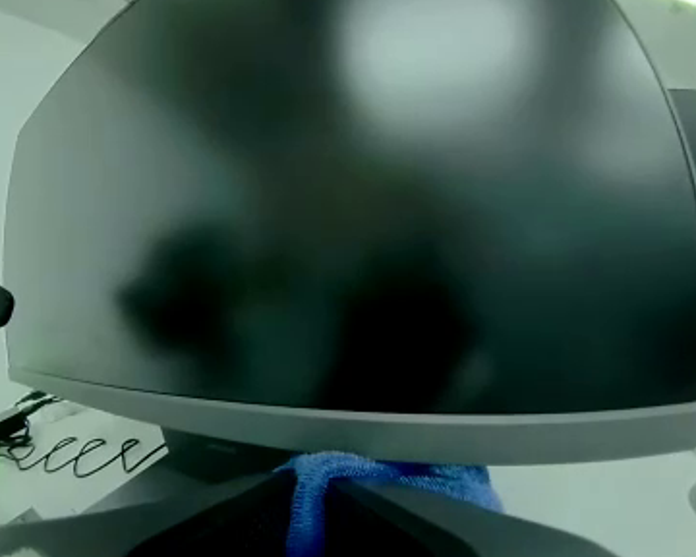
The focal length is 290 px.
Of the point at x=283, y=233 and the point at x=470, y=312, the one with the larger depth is the point at x=283, y=233.
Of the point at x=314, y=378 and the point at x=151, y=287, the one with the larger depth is the point at x=151, y=287.
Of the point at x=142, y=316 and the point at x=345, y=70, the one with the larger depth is the point at x=142, y=316.
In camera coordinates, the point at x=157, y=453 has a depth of 26.3 centimeters.
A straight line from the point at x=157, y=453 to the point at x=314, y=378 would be 31.3 centimeters long.
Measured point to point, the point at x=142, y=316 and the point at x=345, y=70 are 14.5 centimeters apart.
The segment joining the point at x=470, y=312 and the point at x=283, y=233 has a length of 6.9 centimeters.
